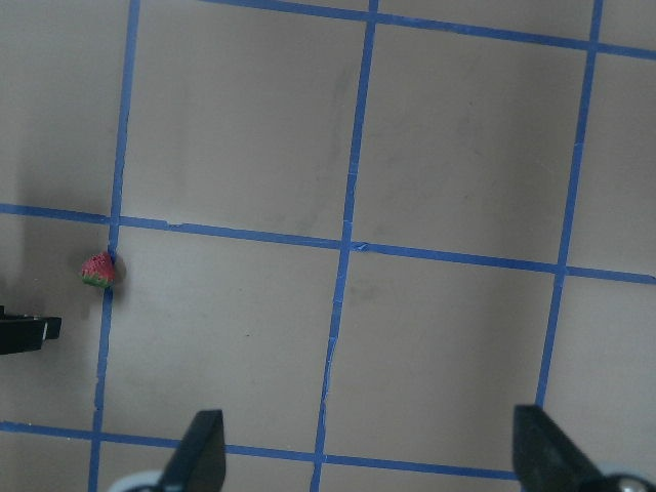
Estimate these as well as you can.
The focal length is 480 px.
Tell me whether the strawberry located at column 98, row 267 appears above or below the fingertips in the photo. Above.
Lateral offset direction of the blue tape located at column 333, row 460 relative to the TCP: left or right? Left.
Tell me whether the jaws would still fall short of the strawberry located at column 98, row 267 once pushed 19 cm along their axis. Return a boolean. True
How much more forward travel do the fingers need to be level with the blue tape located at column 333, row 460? 34.3 cm.
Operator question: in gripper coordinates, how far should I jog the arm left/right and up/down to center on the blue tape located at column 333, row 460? Left by 1.1 cm; down by 21.4 cm.
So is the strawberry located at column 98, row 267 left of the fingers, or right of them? Left.
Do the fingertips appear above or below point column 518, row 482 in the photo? Above.
